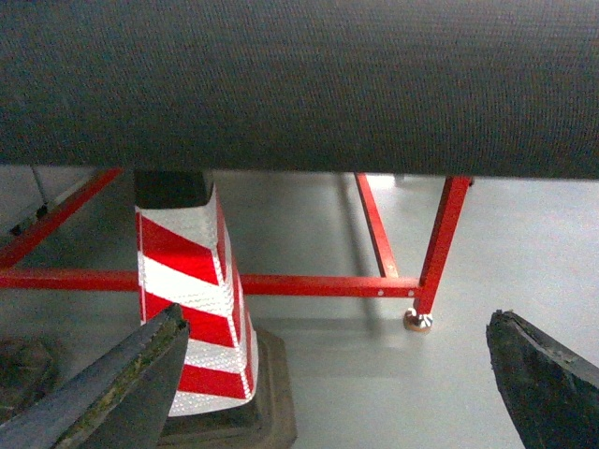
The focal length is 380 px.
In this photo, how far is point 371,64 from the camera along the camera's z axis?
12.3 cm

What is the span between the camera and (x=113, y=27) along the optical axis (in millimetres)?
123

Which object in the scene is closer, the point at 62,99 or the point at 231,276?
the point at 62,99

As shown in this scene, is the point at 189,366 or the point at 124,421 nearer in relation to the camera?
the point at 124,421

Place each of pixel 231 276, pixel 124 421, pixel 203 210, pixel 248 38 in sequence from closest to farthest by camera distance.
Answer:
pixel 124 421 < pixel 248 38 < pixel 203 210 < pixel 231 276

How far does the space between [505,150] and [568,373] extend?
9.1 cm

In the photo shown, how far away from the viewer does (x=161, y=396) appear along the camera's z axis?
87 millimetres

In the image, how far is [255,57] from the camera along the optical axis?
12.2 centimetres

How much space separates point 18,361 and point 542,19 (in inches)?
42.68

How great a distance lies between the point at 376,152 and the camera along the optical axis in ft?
0.458

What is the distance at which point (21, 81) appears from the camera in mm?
131

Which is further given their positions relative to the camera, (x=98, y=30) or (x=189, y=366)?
(x=189, y=366)

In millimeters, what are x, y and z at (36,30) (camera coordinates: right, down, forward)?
(-92, -69, 127)

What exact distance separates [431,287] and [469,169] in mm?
886

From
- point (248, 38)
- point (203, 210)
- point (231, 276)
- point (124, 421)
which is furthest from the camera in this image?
point (231, 276)

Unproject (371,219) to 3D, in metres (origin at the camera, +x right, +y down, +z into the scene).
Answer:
(0.222, -0.044, 1.284)

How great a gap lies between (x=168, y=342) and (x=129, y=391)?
0.018 metres

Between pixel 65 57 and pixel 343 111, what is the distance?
0.316ft

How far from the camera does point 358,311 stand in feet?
3.680

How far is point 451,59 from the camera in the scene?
12.5 cm

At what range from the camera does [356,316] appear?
3.613ft

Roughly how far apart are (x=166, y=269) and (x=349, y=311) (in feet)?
2.201

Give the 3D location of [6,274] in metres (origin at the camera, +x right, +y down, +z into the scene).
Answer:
(-0.791, 0.112, 0.982)
